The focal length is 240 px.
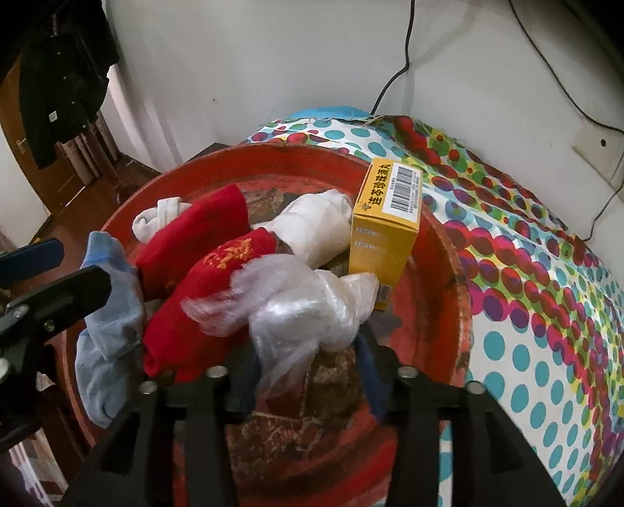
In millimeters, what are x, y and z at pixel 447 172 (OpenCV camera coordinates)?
(178, -119, 259)

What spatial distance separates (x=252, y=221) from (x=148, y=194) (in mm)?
129

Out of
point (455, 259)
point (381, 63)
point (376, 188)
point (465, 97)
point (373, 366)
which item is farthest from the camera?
point (381, 63)

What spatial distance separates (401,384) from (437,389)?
0.60 inches

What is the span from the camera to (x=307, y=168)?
240 millimetres

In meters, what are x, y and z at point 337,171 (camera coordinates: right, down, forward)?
(0.026, -0.093, 0.225)

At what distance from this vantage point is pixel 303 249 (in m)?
0.145

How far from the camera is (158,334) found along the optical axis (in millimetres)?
96

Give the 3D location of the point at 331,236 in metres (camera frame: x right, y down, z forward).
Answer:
(0.014, -0.019, 0.159)

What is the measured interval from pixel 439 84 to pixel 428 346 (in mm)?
321

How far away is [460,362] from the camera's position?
105 mm

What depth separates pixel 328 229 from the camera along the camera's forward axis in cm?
15.6

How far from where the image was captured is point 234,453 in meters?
0.112

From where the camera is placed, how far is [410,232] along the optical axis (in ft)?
0.313

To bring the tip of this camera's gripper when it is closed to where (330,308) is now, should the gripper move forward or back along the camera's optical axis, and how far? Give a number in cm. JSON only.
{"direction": "back", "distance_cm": 3.3}

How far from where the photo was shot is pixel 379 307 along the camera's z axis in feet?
0.528

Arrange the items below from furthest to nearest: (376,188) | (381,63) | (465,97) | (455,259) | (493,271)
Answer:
(381,63), (465,97), (493,271), (455,259), (376,188)

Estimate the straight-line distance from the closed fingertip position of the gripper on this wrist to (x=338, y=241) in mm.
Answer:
65

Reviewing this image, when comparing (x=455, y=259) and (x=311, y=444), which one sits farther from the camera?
(x=455, y=259)

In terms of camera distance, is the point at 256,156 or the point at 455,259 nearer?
the point at 455,259

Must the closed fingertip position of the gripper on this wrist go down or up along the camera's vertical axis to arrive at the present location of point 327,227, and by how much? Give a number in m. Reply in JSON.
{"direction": "up", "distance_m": 0.061}

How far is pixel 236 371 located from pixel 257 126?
55.4 centimetres

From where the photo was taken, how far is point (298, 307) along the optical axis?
0.091 metres

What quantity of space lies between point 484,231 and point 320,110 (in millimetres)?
270

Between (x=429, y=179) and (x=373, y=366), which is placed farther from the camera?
(x=429, y=179)

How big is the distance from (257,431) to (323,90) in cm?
45.7

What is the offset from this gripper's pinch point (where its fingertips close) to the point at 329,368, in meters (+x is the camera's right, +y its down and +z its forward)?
(0.011, 0.031, 0.016)
